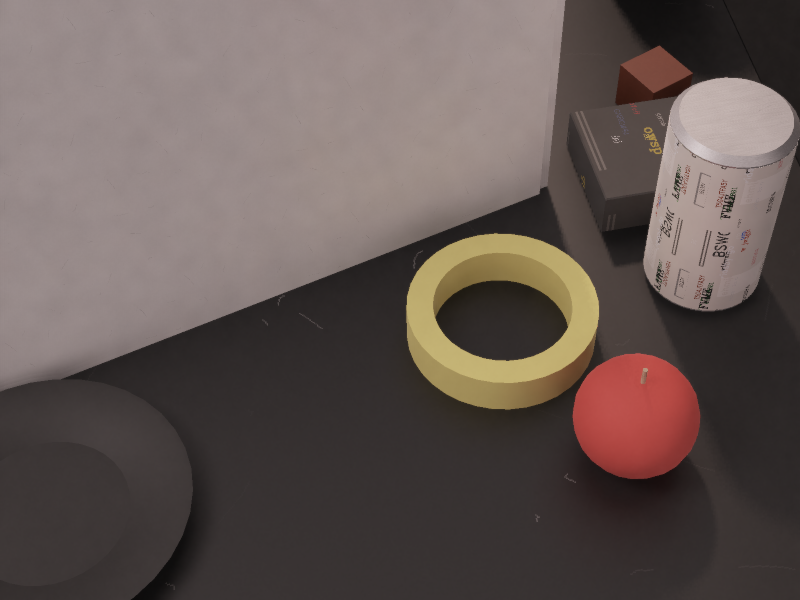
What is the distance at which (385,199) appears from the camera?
30.97 inches

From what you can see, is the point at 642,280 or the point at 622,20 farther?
the point at 622,20

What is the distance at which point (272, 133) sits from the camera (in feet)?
2.33

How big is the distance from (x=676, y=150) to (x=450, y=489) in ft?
0.68

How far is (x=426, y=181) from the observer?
0.79 m

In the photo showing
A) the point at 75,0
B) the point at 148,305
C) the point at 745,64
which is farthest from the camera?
the point at 745,64

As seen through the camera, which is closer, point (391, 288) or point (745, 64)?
point (391, 288)

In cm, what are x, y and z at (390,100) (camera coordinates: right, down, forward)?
(-0.5, -10.4, 73.2)

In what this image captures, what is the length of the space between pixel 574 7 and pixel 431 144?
0.801ft

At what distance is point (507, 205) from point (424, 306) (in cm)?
11.2

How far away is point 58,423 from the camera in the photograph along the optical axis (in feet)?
2.42

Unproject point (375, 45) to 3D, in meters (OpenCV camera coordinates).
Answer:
(-0.012, -0.127, 0.699)

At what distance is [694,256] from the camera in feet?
2.47

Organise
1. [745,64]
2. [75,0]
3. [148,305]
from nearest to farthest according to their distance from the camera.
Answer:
[75,0] < [148,305] < [745,64]

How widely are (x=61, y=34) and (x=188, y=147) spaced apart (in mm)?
101

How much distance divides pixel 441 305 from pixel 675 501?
0.570 feet

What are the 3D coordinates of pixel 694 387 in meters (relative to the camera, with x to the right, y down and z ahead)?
(0.159, 0.047, 0.757)

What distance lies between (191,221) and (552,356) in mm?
202

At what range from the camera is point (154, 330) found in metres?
0.77

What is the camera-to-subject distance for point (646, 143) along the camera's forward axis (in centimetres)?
83.6

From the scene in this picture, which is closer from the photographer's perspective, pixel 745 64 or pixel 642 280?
pixel 642 280

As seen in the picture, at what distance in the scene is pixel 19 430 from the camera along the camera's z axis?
73.5 centimetres

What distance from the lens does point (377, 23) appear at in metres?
0.69
